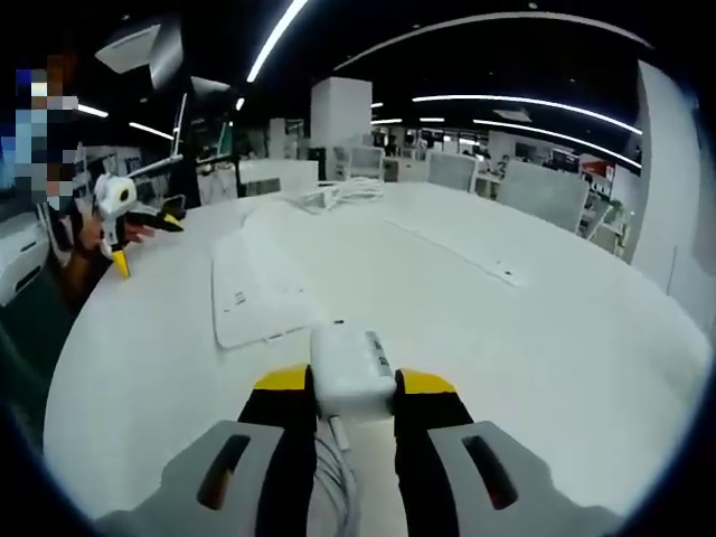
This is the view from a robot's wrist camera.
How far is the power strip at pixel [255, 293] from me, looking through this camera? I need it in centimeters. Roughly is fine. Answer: Roughly 18 centimeters.
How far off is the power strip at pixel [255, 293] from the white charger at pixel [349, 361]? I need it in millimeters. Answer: Roughly 117 millimeters.
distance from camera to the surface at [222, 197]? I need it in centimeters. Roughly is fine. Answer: Roughly 174 centimeters.
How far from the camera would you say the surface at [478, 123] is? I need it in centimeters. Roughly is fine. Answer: Roughly 400 centimeters.
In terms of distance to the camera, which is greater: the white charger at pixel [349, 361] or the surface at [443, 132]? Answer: The surface at [443, 132].
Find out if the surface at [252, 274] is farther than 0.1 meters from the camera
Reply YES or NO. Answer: YES.
